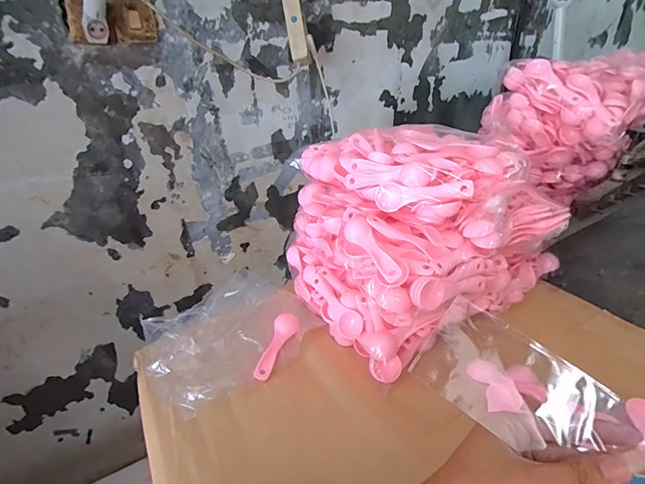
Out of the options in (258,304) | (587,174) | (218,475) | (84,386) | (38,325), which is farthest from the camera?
(84,386)

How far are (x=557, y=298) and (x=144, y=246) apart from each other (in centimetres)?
96.1

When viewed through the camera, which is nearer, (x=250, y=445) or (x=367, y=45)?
(x=250, y=445)

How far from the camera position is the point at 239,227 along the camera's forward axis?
112.4 cm

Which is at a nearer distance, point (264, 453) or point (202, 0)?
point (264, 453)

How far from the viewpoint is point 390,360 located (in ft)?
1.50

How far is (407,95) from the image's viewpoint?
1.23m

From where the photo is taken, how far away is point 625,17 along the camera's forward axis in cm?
162.8

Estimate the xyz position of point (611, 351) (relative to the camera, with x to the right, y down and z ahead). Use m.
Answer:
(0.382, 0.145, 0.491)

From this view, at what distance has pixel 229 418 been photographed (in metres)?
0.43

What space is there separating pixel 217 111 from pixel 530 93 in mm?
714

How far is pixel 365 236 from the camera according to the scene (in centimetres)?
45.7

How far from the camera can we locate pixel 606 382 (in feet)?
1.50

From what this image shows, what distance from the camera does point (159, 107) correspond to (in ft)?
3.00

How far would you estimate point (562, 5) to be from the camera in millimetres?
1283

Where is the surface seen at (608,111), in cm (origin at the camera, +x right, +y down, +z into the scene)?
(44.3, -20.1, 58.3)

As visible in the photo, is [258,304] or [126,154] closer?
[258,304]

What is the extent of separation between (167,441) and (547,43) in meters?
1.70

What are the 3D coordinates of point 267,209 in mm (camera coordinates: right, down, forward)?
(-171, -100, 1146)

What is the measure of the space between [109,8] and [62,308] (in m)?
0.73

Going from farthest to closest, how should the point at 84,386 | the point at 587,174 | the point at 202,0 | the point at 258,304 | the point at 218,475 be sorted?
the point at 84,386, the point at 202,0, the point at 587,174, the point at 258,304, the point at 218,475

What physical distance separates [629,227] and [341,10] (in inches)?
34.00

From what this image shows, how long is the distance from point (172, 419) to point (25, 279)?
2.474 ft
